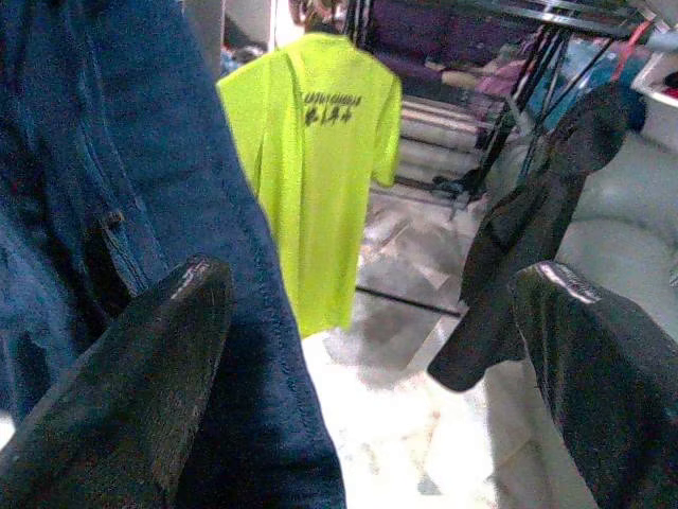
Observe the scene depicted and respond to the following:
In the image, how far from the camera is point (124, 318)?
0.072 m

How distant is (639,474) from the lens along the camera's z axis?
64 mm

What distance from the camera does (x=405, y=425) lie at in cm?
94.6

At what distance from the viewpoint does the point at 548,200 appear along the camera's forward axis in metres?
0.518

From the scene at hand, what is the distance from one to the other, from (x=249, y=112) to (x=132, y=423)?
0.564m

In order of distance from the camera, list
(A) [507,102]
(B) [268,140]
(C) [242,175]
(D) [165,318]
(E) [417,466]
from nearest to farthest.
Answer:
(D) [165,318] < (C) [242,175] < (B) [268,140] < (E) [417,466] < (A) [507,102]

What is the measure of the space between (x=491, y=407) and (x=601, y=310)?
1050 millimetres

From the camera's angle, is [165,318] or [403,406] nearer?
[165,318]

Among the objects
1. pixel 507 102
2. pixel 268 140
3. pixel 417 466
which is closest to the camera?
pixel 268 140

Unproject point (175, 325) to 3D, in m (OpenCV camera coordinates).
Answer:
(-0.028, 0.013, 0.073)

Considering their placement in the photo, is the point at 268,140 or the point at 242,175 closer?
the point at 242,175

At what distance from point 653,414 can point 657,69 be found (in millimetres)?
1365

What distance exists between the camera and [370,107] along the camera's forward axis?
740 mm

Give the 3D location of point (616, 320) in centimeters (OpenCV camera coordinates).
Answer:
(4.6, 1.2, 7.2)

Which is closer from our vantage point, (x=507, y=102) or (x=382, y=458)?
(x=382, y=458)

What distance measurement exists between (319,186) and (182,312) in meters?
0.671

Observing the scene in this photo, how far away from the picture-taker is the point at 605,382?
0.226 feet

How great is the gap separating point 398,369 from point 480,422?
0.717 ft

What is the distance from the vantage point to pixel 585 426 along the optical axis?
0.246 feet

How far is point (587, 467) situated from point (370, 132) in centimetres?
73.2

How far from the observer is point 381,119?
778 millimetres

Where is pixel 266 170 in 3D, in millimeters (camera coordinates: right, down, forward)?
(-112, -121, 650)

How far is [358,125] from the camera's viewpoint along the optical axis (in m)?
0.738
